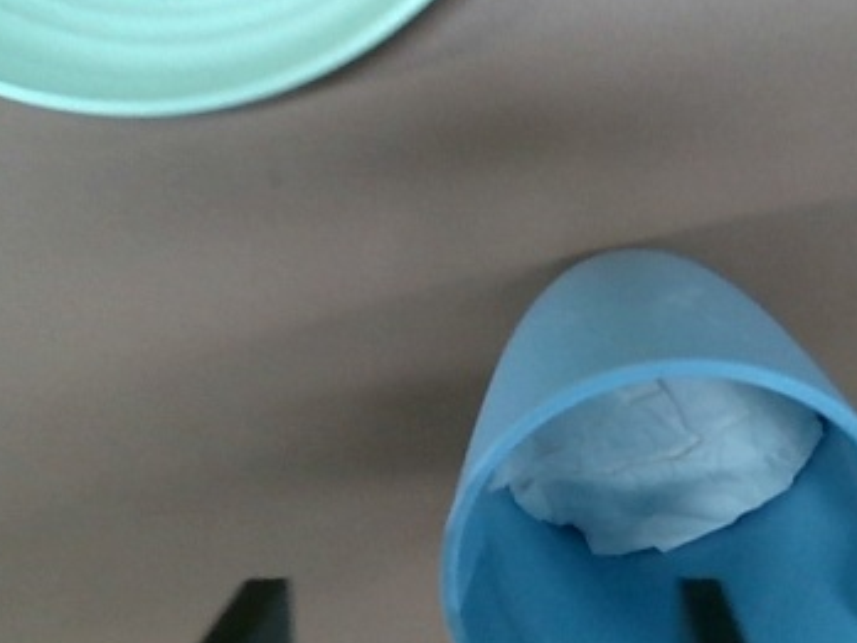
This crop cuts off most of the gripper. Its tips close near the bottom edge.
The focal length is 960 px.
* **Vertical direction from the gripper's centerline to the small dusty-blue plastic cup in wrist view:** down
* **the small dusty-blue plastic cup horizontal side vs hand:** right
